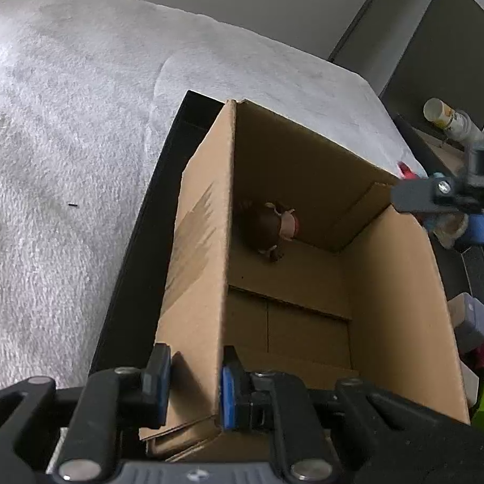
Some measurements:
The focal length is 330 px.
Suppose the fingers open to 59 millimetres. Is the small brown figurine too wide to slip between them? Return a boolean. -> false
For the small brown figurine, the stationary target, which direction must the cardboard box at (353, 297) be moved horizontally in the image? -> left
For the small brown figurine to reach the cardboard box at (353, 297), which vertical direction in the image does it need to move? -> down
